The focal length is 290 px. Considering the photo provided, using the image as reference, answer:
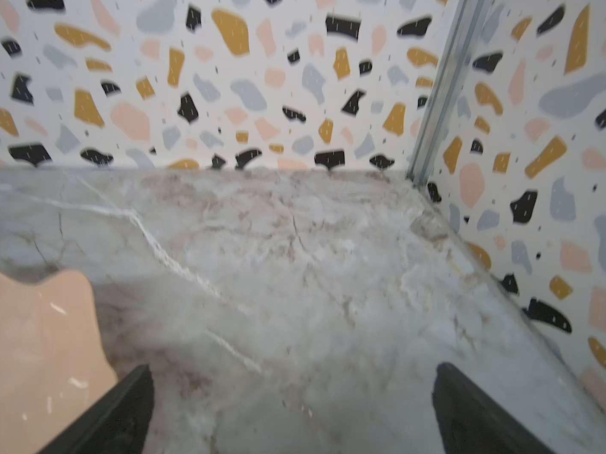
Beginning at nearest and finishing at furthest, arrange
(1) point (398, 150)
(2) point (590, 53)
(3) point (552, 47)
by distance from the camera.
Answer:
(2) point (590, 53) → (3) point (552, 47) → (1) point (398, 150)

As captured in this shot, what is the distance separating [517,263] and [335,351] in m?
0.274

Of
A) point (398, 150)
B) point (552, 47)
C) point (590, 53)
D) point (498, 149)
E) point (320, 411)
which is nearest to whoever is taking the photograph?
point (320, 411)

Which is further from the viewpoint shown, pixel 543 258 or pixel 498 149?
pixel 498 149

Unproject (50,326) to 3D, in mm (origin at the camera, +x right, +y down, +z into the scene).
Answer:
(-179, 66, 200)

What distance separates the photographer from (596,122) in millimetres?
283

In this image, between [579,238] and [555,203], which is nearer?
[579,238]

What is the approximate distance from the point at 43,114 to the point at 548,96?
2.231 feet

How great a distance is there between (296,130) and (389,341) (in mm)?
348

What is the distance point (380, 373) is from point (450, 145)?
0.386 metres

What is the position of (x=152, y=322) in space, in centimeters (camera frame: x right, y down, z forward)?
(-13.3, 7.8, 25.3)

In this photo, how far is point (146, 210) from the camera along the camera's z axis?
1.214ft

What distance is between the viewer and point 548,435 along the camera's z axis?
218 millimetres

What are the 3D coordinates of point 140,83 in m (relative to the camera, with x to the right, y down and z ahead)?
(-0.245, -0.201, 0.414)

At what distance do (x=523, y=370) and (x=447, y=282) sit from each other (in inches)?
3.68

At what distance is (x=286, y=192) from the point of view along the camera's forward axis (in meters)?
0.430

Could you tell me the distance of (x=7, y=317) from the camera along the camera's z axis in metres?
0.204

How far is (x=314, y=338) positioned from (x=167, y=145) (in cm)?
39.0

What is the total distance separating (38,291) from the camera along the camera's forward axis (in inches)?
8.07

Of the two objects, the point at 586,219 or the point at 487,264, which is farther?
the point at 487,264

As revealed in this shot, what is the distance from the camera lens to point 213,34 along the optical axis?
1.284 feet

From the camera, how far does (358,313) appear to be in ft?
0.922

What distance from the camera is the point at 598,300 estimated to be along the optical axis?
0.288m
